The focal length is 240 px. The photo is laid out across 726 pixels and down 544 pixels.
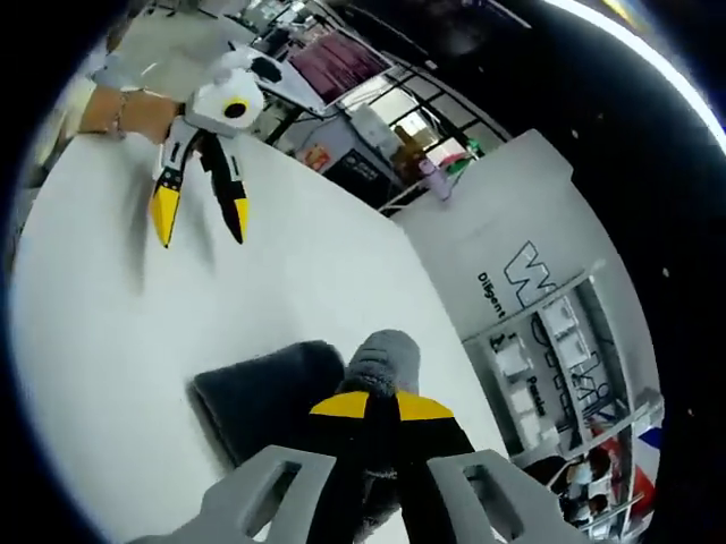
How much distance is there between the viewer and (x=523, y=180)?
85.91 inches

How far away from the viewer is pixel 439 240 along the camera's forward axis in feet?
8.73

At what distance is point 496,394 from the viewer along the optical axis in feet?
7.09

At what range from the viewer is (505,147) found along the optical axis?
2.22m

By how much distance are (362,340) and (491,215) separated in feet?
8.27

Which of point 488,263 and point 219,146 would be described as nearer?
point 219,146

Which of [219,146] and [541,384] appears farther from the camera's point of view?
[541,384]

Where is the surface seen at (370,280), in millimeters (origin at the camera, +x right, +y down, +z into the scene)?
(-14, -5, 555)

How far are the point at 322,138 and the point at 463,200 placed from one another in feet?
5.45

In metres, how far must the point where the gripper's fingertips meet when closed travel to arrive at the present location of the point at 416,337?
0.49

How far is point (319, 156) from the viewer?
2.02 meters

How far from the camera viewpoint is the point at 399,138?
2.34 metres

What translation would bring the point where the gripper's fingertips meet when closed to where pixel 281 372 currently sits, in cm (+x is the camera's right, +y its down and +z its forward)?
(-10.8, 3.7, 9.3)

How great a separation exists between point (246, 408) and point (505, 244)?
8.922 feet

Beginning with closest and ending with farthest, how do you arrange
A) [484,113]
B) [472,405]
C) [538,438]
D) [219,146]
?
[219,146] → [472,405] → [538,438] → [484,113]

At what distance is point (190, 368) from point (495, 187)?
2.89 metres

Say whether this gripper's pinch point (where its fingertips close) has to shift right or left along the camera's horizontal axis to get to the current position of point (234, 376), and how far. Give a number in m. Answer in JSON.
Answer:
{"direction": "left", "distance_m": 0.139}

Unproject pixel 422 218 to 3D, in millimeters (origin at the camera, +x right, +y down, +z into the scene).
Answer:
(539, -759, 2715)

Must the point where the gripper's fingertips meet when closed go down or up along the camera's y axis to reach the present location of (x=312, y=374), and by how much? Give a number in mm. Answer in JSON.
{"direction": "down", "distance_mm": 48}

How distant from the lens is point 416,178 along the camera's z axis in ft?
8.47

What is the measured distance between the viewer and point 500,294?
7.791 feet

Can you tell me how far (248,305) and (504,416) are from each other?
278.8cm

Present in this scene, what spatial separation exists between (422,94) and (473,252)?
334.5 cm

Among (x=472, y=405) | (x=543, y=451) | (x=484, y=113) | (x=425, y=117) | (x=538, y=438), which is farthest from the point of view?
(x=425, y=117)

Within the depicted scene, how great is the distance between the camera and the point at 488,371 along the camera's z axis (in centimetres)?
224.6

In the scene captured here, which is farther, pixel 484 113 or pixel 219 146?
pixel 484 113

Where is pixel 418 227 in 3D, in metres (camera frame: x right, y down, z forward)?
(0.487, -0.654, 2.747)
